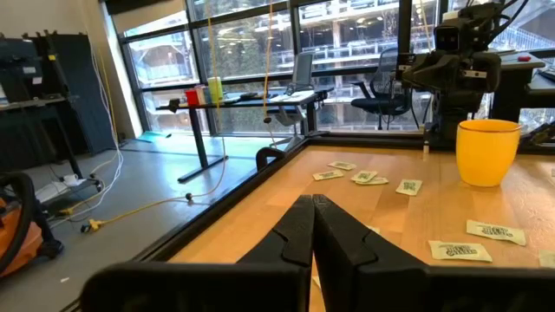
longest side of the yellow cup at (488, 152) (meters): 0.13
sensor-to-yellow cup at (488, 152) distance (meters): 0.46
